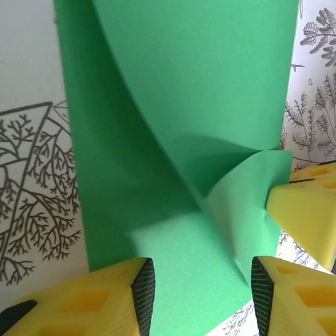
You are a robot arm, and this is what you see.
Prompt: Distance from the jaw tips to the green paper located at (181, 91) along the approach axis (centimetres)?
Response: Around 2.3 centimetres

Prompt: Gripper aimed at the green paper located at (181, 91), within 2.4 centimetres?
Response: No

